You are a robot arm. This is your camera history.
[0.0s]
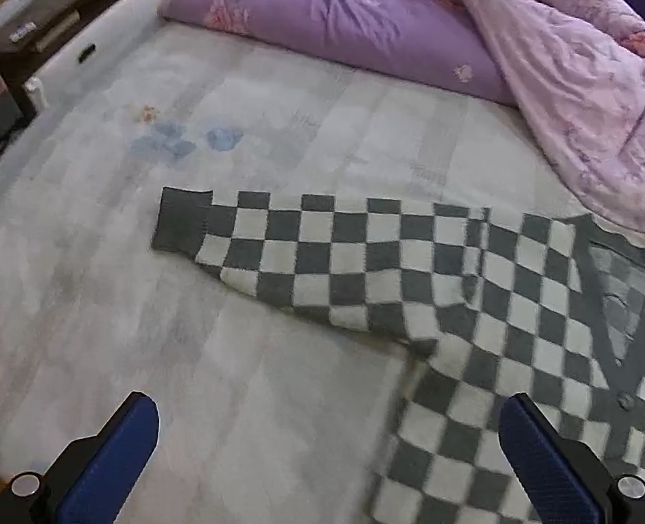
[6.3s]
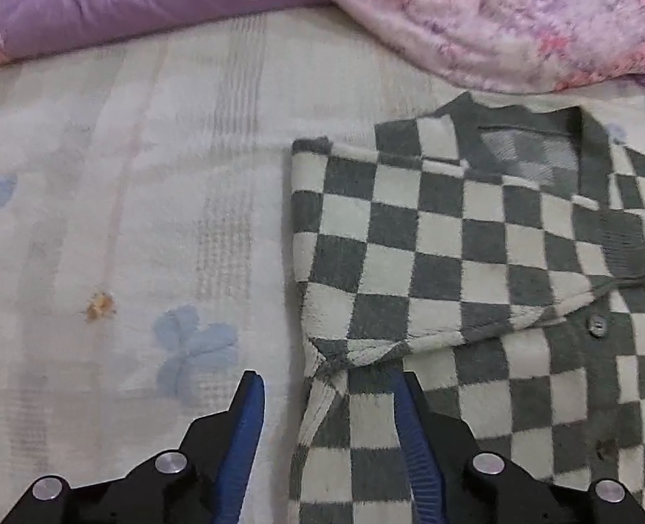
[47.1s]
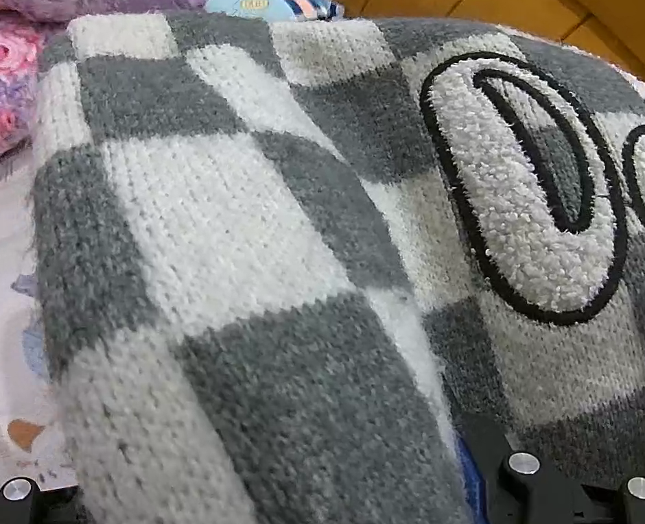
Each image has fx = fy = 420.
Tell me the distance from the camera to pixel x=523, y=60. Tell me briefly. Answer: About 12 centimetres from the camera.
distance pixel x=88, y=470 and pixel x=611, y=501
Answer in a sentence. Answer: It's about 10 centimetres.
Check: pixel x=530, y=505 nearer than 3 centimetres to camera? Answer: Nope.
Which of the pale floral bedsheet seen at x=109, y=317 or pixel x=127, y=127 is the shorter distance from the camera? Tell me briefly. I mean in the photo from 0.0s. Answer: The pale floral bedsheet seen at x=109, y=317.
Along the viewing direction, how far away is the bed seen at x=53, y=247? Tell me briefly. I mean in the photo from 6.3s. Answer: Depth: 41 centimetres.
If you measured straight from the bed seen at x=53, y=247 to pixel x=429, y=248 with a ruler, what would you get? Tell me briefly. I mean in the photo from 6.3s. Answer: ~41 centimetres
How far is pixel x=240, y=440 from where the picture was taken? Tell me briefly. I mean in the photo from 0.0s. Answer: Around 45 centimetres.
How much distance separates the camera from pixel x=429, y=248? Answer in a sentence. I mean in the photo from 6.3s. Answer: It's 40 centimetres away.
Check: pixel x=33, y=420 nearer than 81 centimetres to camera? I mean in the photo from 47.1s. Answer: Yep.
